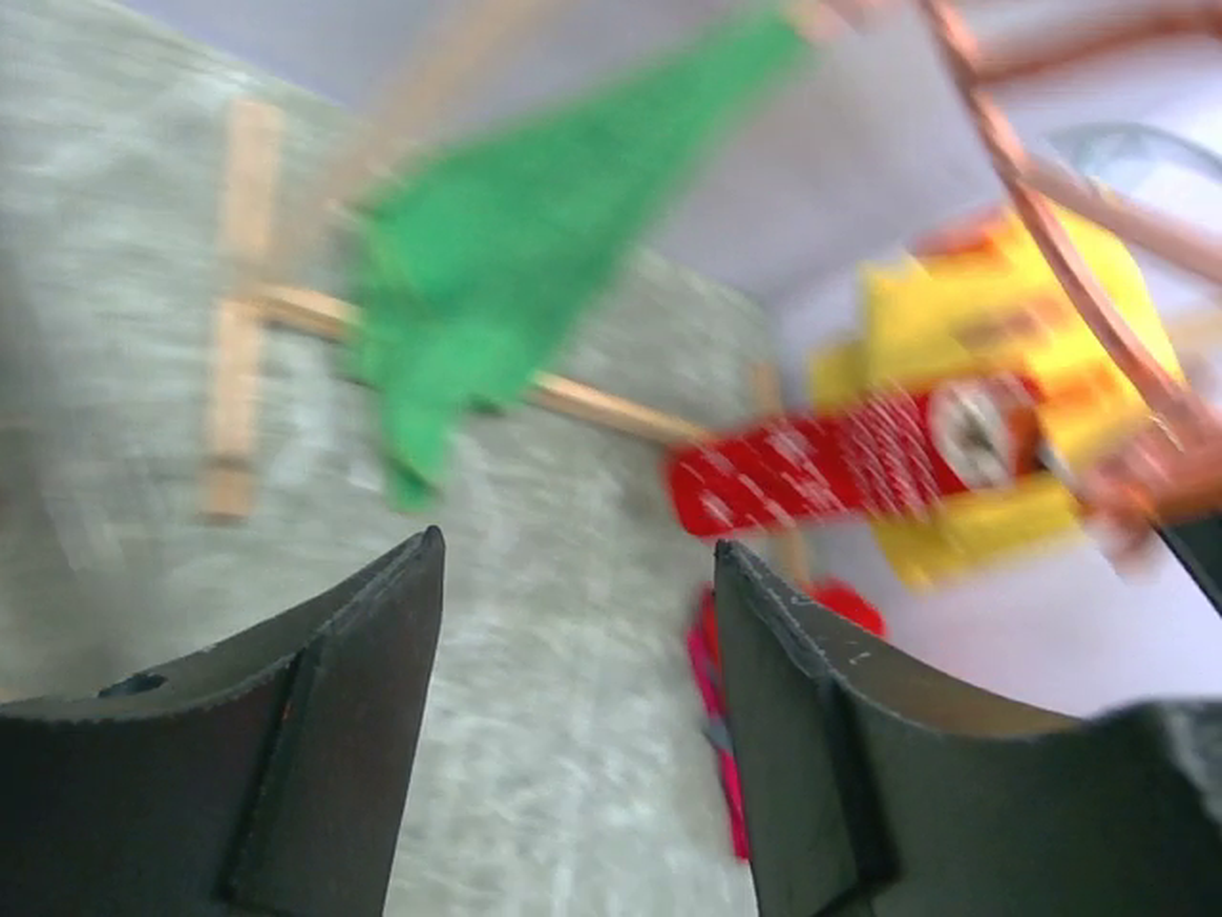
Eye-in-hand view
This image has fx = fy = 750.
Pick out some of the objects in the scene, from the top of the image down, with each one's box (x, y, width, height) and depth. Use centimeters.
- wooden frame: [202, 0, 692, 520], 45.0 cm
- green cloth: [351, 10, 460, 500], 47.2 cm
- yellow snack bag: [811, 210, 367, 378], 62.3 cm
- red strap: [664, 371, 438, 168], 47.5 cm

